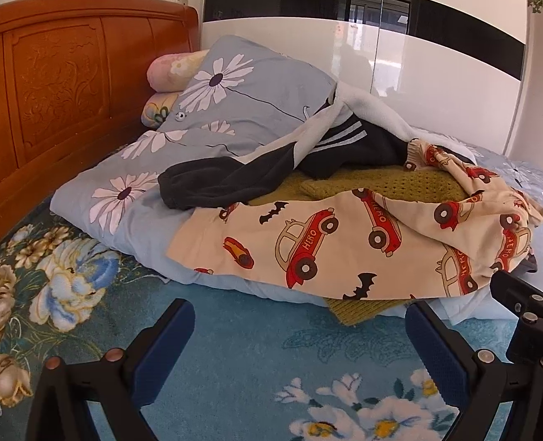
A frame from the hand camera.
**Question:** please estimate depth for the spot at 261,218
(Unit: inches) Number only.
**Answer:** 12.5

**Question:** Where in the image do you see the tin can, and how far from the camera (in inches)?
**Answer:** Can't see any tin can

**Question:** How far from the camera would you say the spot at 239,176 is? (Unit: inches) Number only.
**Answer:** 15.8

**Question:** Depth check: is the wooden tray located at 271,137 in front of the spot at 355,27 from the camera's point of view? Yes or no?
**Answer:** Not in frame

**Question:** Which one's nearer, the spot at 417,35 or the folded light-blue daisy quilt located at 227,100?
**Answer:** folded light-blue daisy quilt located at 227,100

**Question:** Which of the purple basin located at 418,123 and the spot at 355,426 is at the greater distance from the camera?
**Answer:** No purple basin visible

